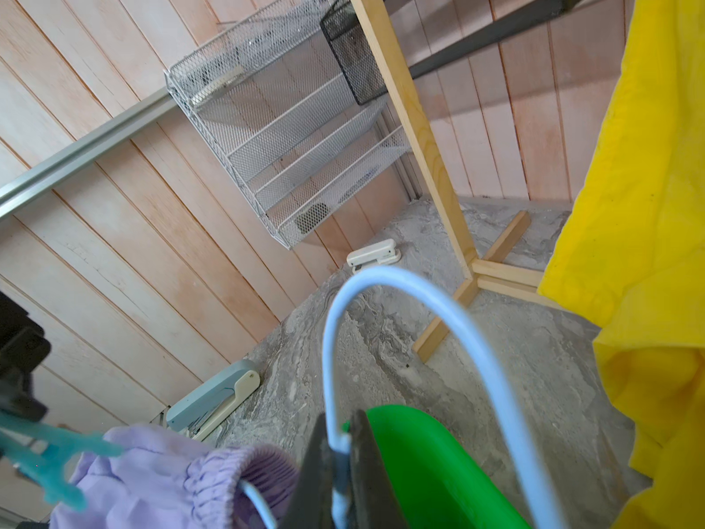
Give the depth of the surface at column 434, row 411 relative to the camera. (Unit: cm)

The surface at column 434, row 411 sits about 33 cm away.

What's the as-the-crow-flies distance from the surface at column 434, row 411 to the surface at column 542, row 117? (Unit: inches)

16 in or so.

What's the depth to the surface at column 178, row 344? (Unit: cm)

About 60 cm from the camera.

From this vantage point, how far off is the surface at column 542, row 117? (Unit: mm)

About 444 mm.

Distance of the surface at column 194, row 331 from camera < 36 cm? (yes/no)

no

